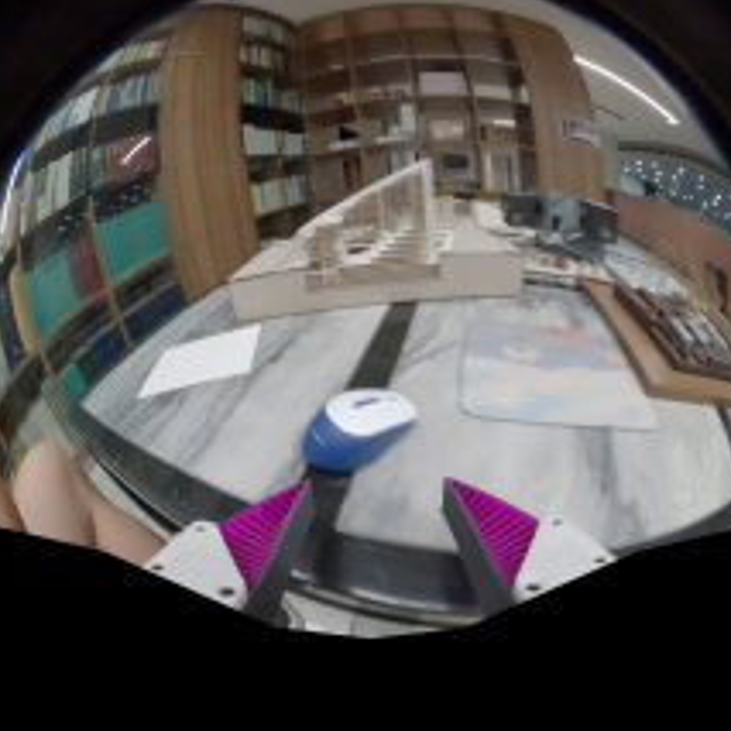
Prompt: For this image, is the white architectural model located at (406, 235) less than 0.21 m away from the camera? (yes/no)
Response: no

Prompt: Quick check: how far is the marble table located at (502, 447) from the surface at (403, 132)?
Response: 2.885 m

Prompt: The marble table located at (502, 447) is less than 0.13 m from camera, true? (yes/no)
Response: no

Prompt: Work out how far the grey mouse mat located at (557, 355) is from the camera's viewpoint.
Response: 0.347 m

Prompt: What's the camera depth reading for the surface at (403, 132)?
Response: 2.096 m

Prompt: Determine whether the surface at (434, 341) or the surface at (547, 145) is closer to the camera.
Response: the surface at (434, 341)

Prompt: Tell me how far into the scene the surface at (320, 513) sits, measured from the camera.
Response: 0.210 m

